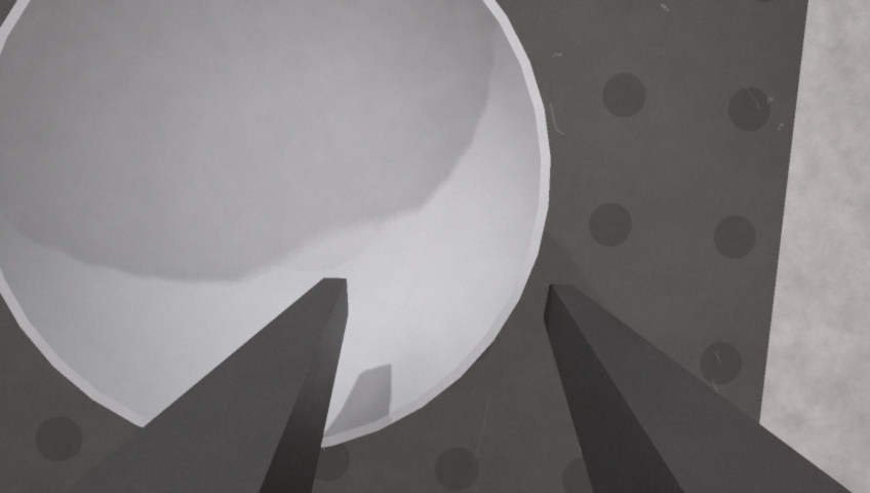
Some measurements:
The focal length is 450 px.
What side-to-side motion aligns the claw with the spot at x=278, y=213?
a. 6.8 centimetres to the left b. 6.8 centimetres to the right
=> a. 6.8 centimetres to the left
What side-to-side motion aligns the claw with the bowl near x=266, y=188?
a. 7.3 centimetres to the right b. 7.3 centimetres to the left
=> b. 7.3 centimetres to the left
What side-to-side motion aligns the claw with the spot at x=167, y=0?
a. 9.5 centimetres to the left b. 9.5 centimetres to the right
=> a. 9.5 centimetres to the left
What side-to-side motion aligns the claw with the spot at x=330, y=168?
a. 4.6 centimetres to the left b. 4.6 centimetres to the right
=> a. 4.6 centimetres to the left
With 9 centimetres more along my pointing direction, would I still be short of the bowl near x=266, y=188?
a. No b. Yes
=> a. No
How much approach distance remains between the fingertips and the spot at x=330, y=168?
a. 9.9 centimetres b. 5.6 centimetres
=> b. 5.6 centimetres
